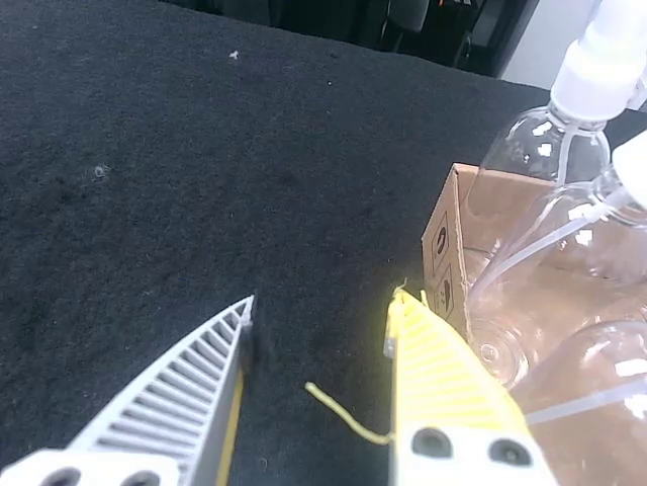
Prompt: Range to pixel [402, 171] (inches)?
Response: Roughly 11.9 in.

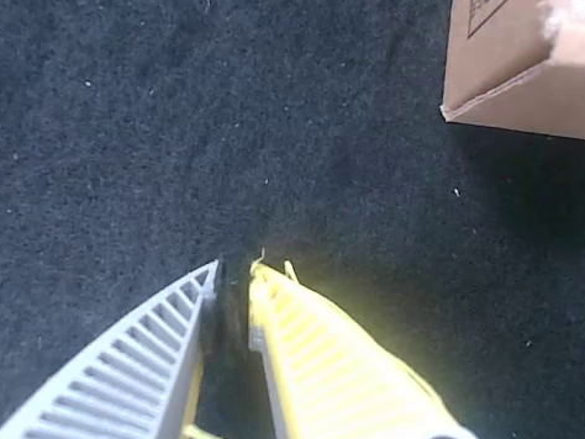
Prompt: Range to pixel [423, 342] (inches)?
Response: Roughly 5.5 in.

